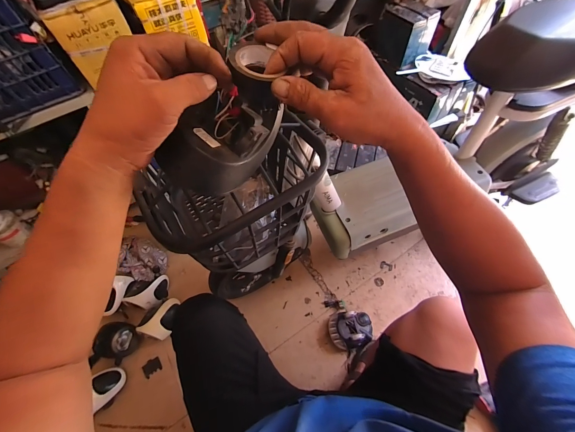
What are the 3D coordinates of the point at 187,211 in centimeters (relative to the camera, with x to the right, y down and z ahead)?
(-23.7, -1.0, 60.2)

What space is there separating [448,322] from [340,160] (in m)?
0.787

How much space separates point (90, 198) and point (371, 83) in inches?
10.31

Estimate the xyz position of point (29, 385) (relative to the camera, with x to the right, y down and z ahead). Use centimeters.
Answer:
(-22.9, 15.1, 22.7)

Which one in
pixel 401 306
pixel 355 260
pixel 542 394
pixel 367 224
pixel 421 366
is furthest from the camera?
pixel 355 260

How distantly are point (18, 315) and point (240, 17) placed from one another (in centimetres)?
33.6

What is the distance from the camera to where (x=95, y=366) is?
33.78 inches

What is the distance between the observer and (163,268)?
41.45 inches

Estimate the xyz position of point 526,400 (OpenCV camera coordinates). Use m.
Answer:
(0.196, 0.151, 0.209)

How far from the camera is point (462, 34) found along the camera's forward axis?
119.2cm

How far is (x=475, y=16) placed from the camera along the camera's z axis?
1.146 meters

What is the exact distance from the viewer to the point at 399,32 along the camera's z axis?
1108mm

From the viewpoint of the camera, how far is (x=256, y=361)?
0.528 metres

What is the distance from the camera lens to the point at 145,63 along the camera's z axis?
20.9 centimetres

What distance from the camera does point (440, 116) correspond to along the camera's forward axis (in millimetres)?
1188

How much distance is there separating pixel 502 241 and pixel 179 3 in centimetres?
102.1

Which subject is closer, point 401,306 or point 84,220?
point 84,220

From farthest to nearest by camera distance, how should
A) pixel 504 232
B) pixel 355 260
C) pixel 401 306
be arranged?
1. pixel 355 260
2. pixel 401 306
3. pixel 504 232

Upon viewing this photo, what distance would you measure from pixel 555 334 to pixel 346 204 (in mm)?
568

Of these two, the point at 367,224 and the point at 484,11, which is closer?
the point at 367,224

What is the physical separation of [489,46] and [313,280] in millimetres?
855

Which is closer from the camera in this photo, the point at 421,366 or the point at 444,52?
the point at 421,366

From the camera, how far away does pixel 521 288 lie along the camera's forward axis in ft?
0.924
